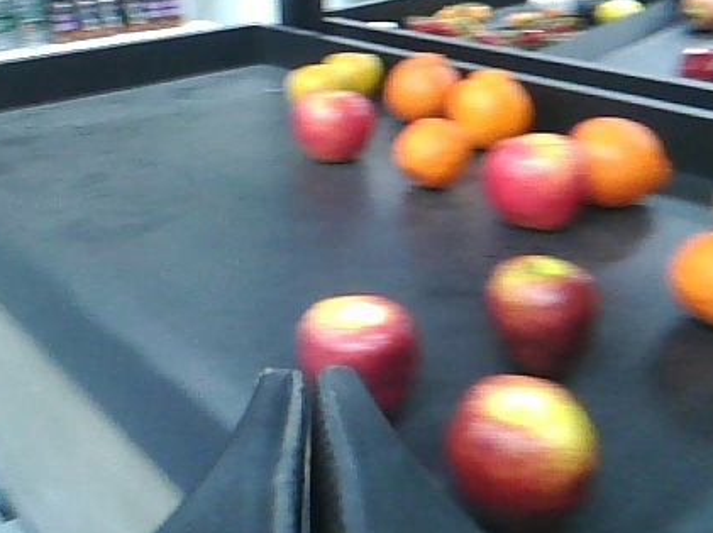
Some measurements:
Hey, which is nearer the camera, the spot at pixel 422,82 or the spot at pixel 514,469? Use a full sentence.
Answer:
Looking at the spot at pixel 422,82 and the spot at pixel 514,469, what sits nearer the lens is the spot at pixel 514,469.
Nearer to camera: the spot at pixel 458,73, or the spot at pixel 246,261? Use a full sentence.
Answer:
Between the spot at pixel 458,73 and the spot at pixel 246,261, the one closer to the camera is the spot at pixel 246,261.
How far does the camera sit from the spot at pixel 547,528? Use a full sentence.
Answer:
The spot at pixel 547,528 lies at roughly 45.9 cm from the camera.
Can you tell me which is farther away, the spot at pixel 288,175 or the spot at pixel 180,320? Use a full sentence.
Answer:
In terms of distance to the camera, between the spot at pixel 288,175 and the spot at pixel 180,320 the larger belongs to the spot at pixel 288,175.
